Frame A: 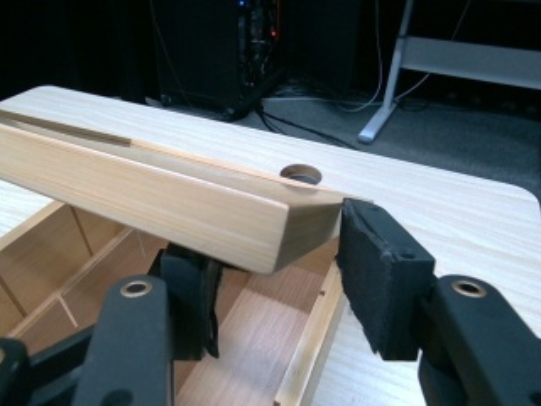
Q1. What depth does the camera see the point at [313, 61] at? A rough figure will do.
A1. 197 cm

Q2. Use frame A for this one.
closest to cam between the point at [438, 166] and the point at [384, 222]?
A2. the point at [384, 222]

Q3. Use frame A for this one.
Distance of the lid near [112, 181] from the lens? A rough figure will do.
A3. 8 cm

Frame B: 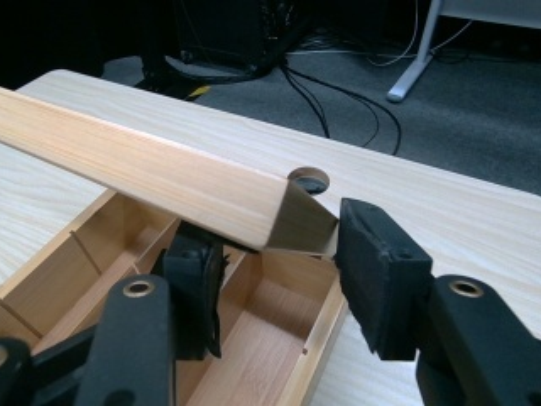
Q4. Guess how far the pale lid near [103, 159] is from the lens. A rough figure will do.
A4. 8 cm

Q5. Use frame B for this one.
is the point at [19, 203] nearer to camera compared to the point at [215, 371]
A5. no

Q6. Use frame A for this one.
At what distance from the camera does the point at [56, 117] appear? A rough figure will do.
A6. 56 cm

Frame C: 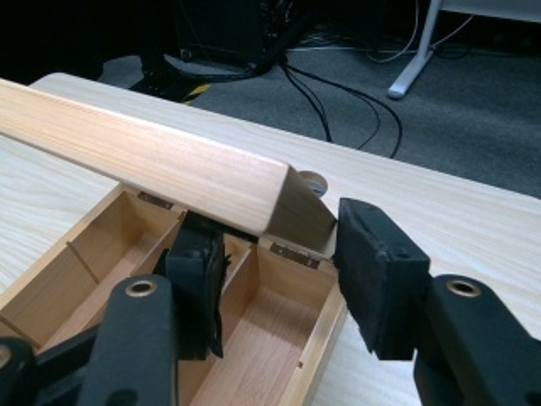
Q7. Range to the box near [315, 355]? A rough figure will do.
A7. 23 cm

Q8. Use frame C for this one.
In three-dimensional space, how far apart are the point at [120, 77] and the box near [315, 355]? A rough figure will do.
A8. 179 cm

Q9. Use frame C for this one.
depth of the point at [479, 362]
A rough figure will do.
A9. 5 cm

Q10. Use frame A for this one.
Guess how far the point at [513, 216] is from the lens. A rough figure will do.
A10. 39 cm

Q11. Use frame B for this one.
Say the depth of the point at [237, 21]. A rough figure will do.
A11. 164 cm

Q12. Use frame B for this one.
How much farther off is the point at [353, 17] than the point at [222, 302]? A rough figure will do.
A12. 152 cm

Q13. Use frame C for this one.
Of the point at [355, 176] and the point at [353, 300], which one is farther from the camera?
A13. the point at [355, 176]

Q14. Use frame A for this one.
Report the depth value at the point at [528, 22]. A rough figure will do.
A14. 165 cm

